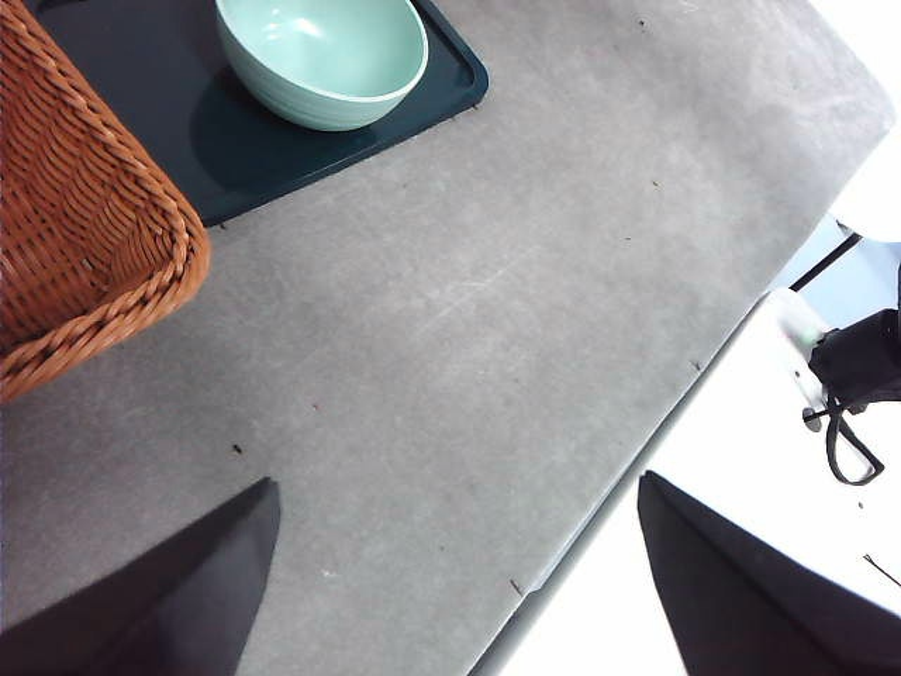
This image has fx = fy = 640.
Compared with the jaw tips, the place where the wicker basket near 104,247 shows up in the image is higher.
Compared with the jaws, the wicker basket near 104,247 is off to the left.
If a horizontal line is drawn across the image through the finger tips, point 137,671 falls below it.
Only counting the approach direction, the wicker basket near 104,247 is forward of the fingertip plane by 185 mm.
